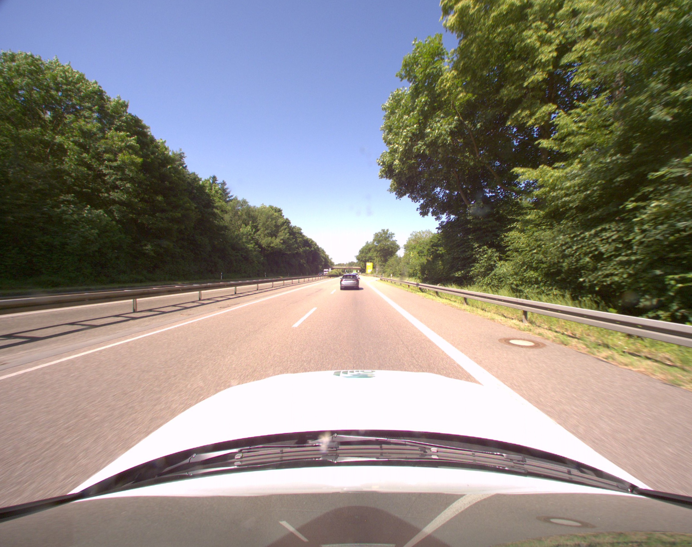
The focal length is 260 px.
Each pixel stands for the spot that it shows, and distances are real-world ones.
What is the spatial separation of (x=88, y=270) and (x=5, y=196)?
687 cm

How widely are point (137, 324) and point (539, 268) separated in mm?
13282

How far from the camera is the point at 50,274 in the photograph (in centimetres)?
2000

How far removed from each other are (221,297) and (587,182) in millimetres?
16744

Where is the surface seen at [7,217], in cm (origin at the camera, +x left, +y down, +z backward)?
(2358, -367, -1778)

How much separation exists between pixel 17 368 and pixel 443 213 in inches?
762

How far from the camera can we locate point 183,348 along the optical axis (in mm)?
5480

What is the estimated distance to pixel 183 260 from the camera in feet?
117

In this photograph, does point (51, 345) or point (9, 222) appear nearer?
point (51, 345)

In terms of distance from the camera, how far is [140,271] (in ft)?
94.9

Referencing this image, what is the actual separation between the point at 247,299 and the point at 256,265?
49325mm

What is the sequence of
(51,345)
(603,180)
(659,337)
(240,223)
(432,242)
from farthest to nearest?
(240,223) → (432,242) → (603,180) → (51,345) → (659,337)

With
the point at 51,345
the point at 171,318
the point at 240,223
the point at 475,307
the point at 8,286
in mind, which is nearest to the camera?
the point at 51,345

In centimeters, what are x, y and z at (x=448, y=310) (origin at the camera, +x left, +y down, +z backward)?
(-388, 151, -1034)

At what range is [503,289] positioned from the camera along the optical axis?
1071 centimetres

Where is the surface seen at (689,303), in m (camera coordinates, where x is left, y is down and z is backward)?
(-7.15, 0.65, -5.46)

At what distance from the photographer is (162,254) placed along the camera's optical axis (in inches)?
1268

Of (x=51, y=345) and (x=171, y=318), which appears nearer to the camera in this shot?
(x=51, y=345)

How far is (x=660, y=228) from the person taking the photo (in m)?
4.60

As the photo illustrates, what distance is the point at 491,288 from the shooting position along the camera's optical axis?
1305 centimetres

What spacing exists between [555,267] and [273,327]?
8735 mm

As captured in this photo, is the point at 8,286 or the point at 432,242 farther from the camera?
the point at 432,242

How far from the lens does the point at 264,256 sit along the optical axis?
71.8m
